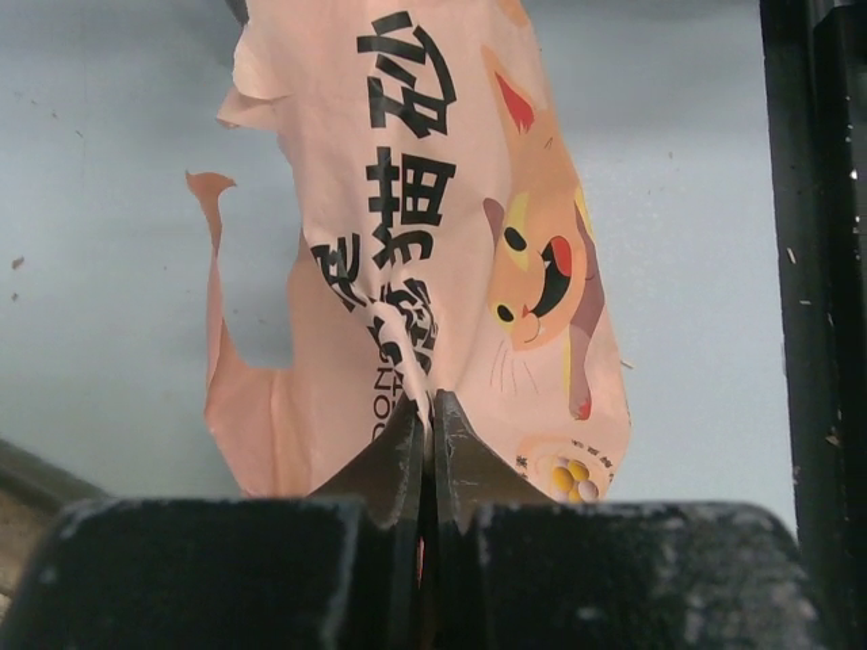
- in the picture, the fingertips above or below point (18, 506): above
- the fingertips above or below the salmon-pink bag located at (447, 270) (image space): below
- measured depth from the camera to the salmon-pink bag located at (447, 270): 14.6 centimetres
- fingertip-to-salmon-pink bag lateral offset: 0.5 centimetres right
